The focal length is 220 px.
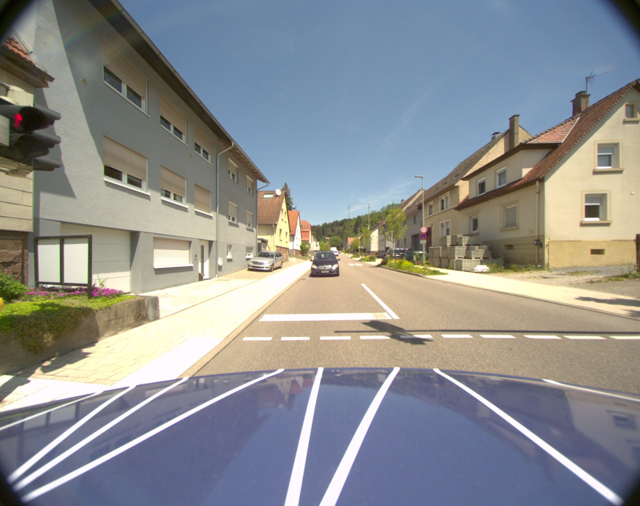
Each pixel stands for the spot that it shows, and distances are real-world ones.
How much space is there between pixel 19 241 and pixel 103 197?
2168 mm

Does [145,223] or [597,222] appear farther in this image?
[597,222]

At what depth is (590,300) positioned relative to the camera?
266 inches

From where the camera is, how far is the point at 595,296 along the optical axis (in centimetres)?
727

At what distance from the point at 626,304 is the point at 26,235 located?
48.9 feet

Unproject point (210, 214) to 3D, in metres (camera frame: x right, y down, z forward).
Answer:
(-5.93, -2.20, 11.98)

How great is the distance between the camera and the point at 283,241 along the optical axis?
2929 centimetres

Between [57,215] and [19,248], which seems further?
[57,215]

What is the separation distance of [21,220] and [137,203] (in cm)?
306

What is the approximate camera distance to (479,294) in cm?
840

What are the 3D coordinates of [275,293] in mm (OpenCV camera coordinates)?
(-1848, 1529, 9148)

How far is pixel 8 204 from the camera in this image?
4.41 meters

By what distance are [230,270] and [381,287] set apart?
9.45 meters

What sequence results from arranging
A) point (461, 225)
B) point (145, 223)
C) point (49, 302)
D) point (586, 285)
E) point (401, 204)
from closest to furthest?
point (49, 302)
point (145, 223)
point (586, 285)
point (461, 225)
point (401, 204)

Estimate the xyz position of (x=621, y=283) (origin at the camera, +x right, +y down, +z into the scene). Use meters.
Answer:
(11.05, 1.04, 8.28)

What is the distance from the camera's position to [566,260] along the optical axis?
12101 mm

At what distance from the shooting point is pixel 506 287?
30.2 feet

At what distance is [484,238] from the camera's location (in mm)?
17133

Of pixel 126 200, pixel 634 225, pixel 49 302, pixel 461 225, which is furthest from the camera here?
pixel 461 225

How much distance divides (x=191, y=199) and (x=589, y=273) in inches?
750

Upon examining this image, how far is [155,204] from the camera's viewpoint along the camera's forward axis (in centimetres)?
823

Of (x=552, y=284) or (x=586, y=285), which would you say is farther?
(x=552, y=284)

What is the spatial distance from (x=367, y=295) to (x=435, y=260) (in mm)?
12512
